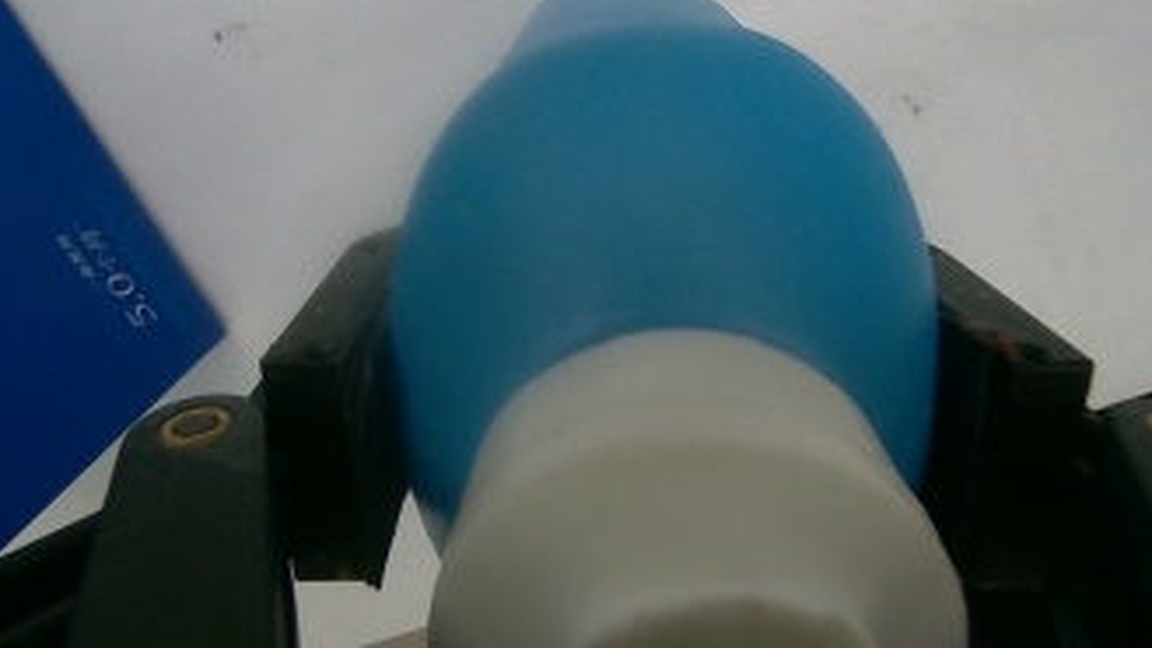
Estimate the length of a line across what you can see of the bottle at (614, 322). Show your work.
True span ≈ 5.9 cm
Endpoints: (395, 343), (932, 293)
Span in pixels = sqrt((932 - 395)^2 + (343 - 293)^2) = 539 px
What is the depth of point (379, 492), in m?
0.079
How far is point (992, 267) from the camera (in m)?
0.220
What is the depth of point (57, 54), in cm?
21.4
